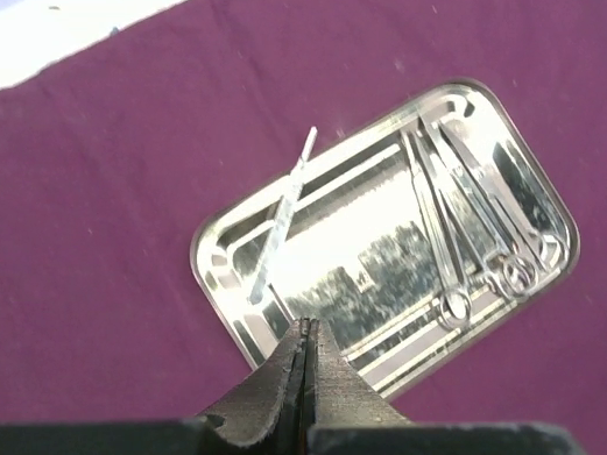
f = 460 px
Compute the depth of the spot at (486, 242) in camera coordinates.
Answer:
around 0.315 metres
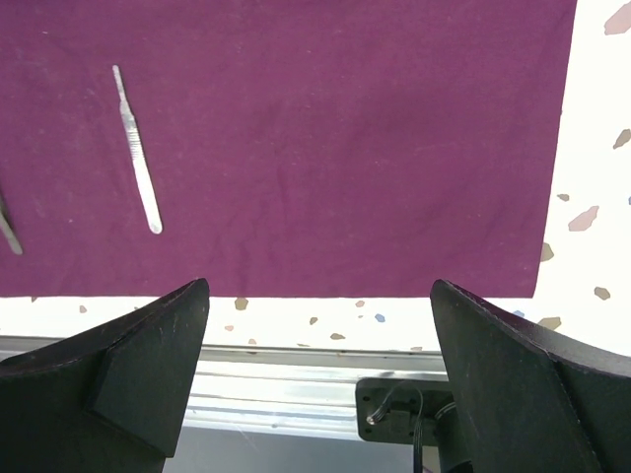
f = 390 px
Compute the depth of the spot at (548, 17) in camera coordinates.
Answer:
around 0.212 metres
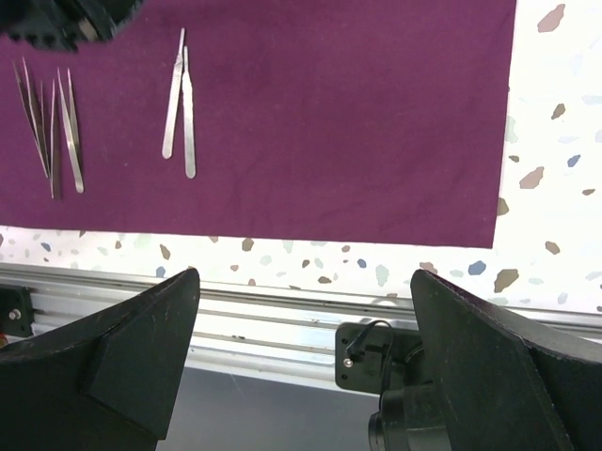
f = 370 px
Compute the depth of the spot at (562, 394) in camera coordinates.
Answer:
around 0.061 metres
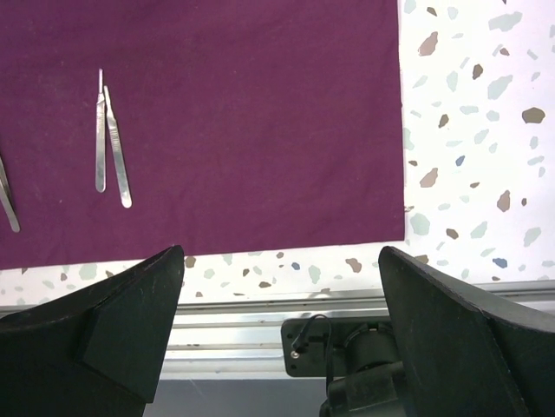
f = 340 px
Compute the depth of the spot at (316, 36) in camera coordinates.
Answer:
around 0.304 metres
